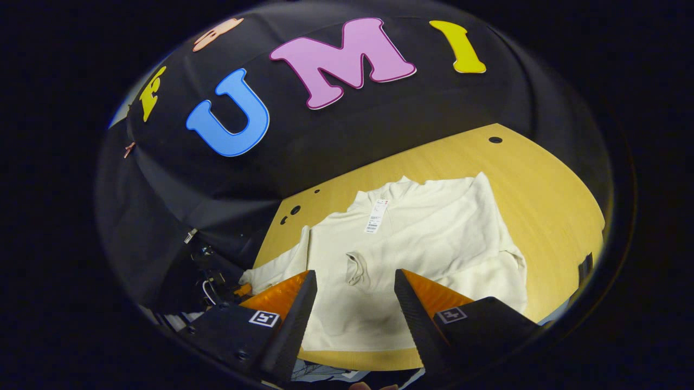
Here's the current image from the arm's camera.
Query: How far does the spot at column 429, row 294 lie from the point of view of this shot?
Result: 9.2 cm
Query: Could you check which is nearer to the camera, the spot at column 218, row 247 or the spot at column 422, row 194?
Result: The spot at column 422, row 194
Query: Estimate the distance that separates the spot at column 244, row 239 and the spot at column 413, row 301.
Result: 96.3 cm
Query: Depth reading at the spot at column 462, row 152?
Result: 50.9 cm
